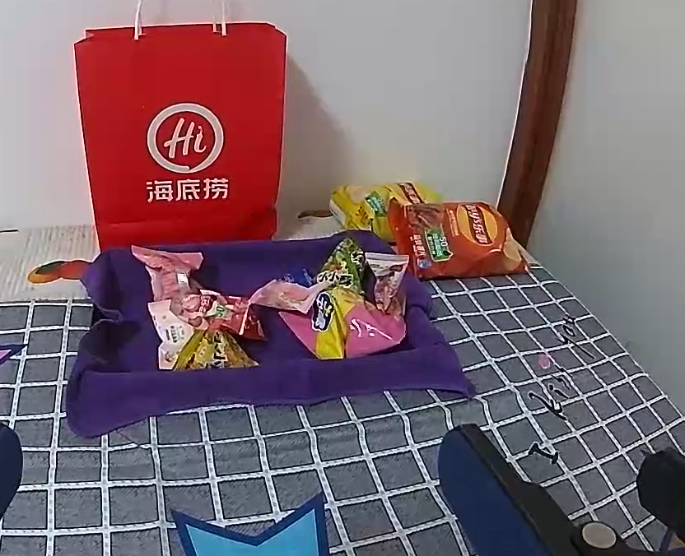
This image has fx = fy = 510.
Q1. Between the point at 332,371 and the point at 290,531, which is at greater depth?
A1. the point at 332,371

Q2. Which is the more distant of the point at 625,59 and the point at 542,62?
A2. the point at 542,62

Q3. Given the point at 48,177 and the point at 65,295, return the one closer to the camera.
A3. the point at 65,295

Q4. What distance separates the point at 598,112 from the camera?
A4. approximately 28.0 inches

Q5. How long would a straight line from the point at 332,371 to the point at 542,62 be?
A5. approximately 25.4 inches

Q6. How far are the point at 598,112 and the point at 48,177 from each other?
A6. approximately 32.8 inches

